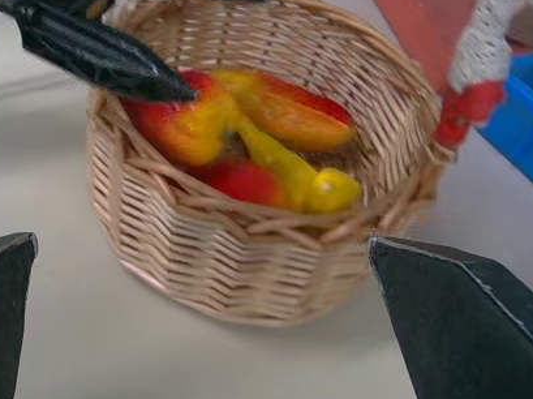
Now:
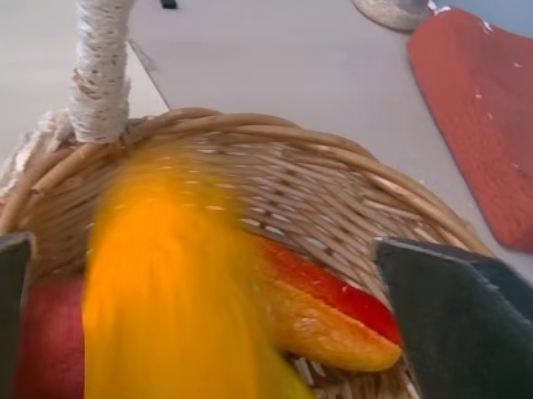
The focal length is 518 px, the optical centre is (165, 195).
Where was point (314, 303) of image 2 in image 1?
[295, 104]
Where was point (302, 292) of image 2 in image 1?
[287, 99]
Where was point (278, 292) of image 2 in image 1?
[272, 100]
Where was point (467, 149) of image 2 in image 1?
[406, 31]
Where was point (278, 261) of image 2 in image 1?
[270, 83]
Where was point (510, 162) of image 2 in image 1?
[435, 33]
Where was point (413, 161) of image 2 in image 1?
hidden
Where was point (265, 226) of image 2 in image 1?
[260, 68]
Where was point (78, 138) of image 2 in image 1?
out of view
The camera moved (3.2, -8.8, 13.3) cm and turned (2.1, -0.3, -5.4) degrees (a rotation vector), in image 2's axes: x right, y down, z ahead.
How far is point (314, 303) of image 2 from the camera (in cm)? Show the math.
In image 1: (295, 104)
Lens distortion: small
Without the rotation = (295, 104) rotated by (-2.1, 0.3, 5.4) degrees = (304, 136)
Parallax in y = 136 − 303 = -167 px
Pixels from centre = 136 − 195 = -59 px
Depth = (focal length × move down − pixels from centre × move ahead) ÷ parallax = (518 × (-8.8) − (-59) × 13.3) ÷ (-167) = (-4558.4 − (-784.7)) ÷ (-167) = -3773.7 ÷ (-167) = 22.6 cm
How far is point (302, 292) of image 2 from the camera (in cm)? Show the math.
In image 1: (287, 99)
Lens distortion: small
Without the rotation = (287, 99) rotated by (-2.1, 0.3, 5.4) degrees = (297, 130)
Parallax in y = 130 − 292 = -162 px
Pixels from centre = 130 − 195 = -65 px
Depth = (focal length × move down − pixels from centre × move ahead) ÷ parallax = (518 × (-8.8) − (-65) × 13.3) ÷ (-162) = (-4558.4 − (-864.5)) ÷ (-162) = -3693.9 ÷ (-162) = 22.8 cm
